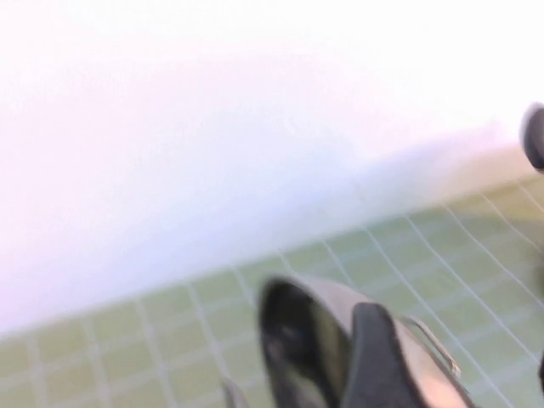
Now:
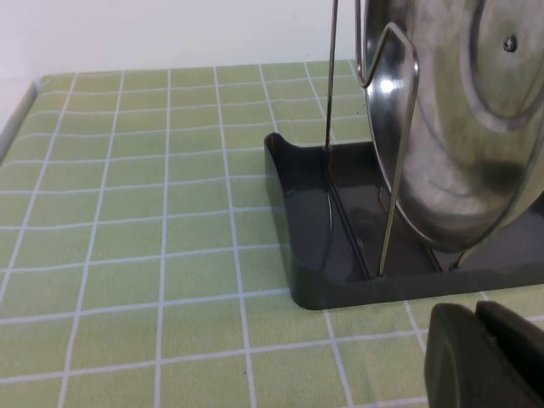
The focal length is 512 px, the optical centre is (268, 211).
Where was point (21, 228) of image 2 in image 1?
out of view
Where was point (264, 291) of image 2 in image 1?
out of view
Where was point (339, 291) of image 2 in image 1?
out of view
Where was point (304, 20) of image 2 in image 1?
[182, 256]
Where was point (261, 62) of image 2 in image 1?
[143, 300]
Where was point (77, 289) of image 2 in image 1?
out of view
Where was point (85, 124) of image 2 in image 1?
out of view
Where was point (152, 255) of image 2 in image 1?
out of view
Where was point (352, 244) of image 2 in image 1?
out of view
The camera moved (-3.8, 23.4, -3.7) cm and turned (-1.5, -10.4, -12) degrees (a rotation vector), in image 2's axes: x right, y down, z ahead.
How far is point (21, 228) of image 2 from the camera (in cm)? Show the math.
Same point in image 1: out of view, so can't triangulate
Depth ≈ 37.8 cm
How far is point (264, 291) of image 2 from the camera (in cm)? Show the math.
Same point in image 1: out of view, so can't triangulate
Depth ≈ 33.1 cm
